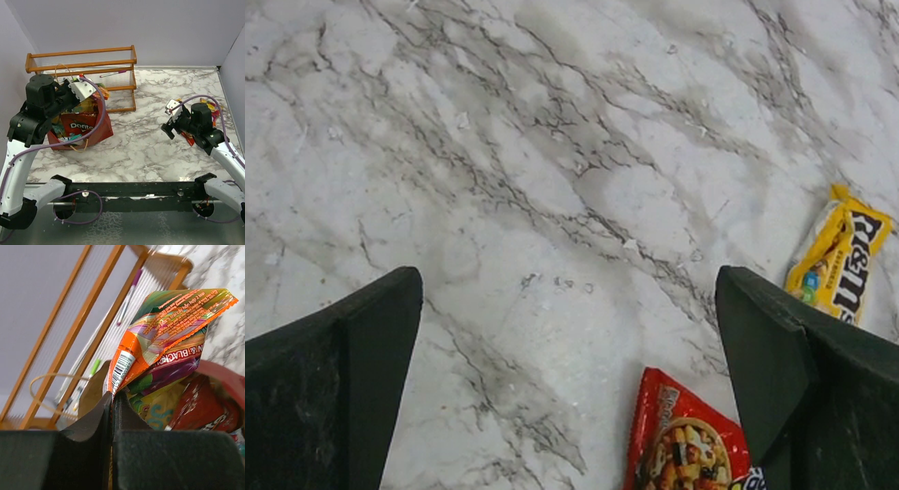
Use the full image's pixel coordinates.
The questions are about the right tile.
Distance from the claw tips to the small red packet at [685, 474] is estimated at 17.4 cm.
